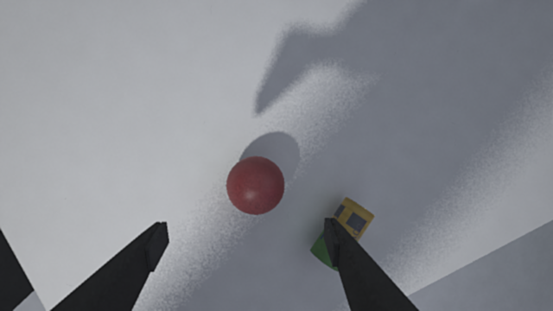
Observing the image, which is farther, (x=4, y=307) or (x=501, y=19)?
(x=4, y=307)

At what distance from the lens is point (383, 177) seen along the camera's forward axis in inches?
9.79

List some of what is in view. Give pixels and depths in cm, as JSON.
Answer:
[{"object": "battery", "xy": [351, 221], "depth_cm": 21.9}, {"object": "ball", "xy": [255, 185], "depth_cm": 18.6}]

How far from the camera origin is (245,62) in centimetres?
21.6

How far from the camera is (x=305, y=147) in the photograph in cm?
23.2

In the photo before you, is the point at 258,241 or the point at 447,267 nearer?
the point at 258,241

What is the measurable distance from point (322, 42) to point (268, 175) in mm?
111

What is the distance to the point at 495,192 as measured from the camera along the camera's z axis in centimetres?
27.5

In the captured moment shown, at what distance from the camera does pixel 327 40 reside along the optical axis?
8.95 inches

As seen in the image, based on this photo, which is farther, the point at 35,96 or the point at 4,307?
the point at 4,307

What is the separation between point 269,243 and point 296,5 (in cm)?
17.8

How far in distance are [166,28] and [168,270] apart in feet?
0.56

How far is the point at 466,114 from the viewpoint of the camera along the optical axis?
0.26 metres

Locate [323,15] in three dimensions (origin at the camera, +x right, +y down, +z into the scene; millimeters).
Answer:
(35, -105, 225)

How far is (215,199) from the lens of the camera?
0.22 meters

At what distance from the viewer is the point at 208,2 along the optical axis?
20.7cm

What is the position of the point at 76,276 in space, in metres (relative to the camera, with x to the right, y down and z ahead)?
(-0.136, 0.083, 0.206)

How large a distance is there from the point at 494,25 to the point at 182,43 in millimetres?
257
